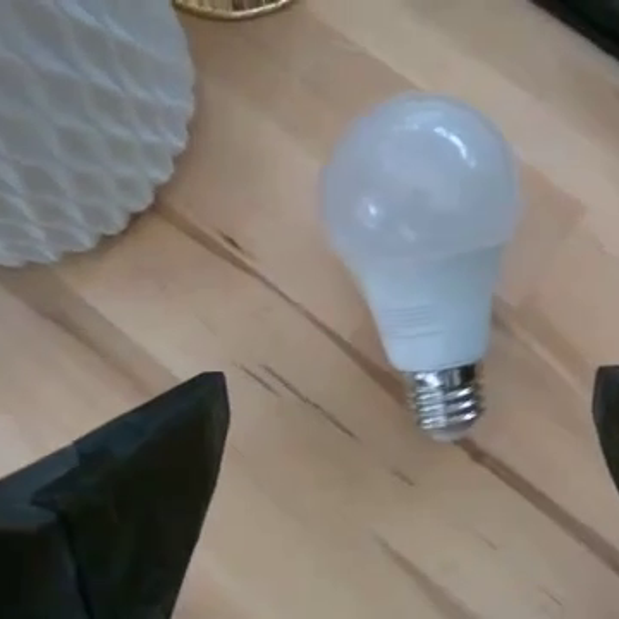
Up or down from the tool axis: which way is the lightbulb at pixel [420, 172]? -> Up.
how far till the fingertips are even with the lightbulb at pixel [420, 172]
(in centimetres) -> Approx. 5.6 centimetres.
